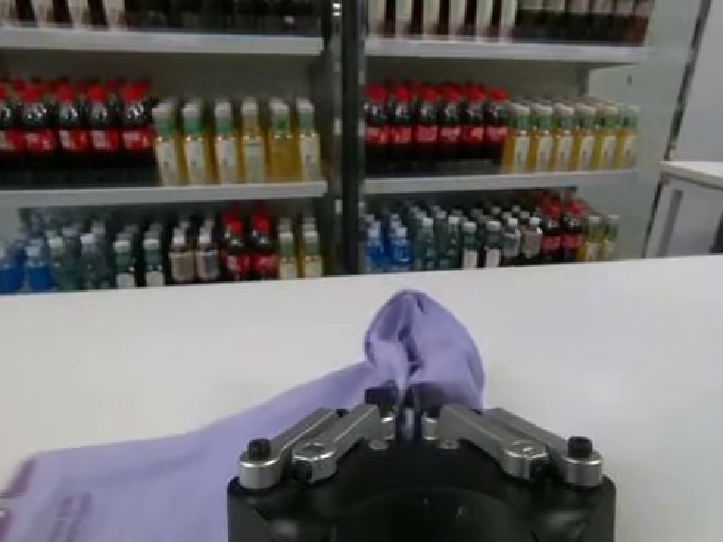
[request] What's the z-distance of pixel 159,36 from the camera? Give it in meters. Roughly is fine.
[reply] 1.1
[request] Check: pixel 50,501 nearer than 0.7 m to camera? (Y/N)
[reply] Y
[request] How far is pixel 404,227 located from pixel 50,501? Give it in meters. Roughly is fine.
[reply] 1.3
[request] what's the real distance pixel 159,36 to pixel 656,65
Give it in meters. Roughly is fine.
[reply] 1.4
